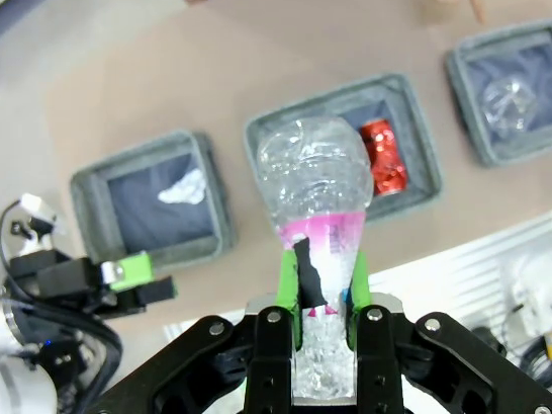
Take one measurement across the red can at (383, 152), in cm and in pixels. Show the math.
Physical size ~ 11.9 cm
Edge pixels: (376, 121), (392, 192)
Apparent size = sqrt((392 - 376)**2 + (192 - 121)**2) = 73 px
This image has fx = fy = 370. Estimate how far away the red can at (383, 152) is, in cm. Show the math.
Depth = focal length * physical size / apparent size = 370 * 11.9 / 73 = 60.3 cm
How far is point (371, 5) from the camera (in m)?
0.63
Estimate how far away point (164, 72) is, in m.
0.69
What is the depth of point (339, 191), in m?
0.13
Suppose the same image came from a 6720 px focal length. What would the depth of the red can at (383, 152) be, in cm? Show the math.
Depth = focal length * physical size / apparent size = 6720 * 11.9 / 73 = 1095.5 cm
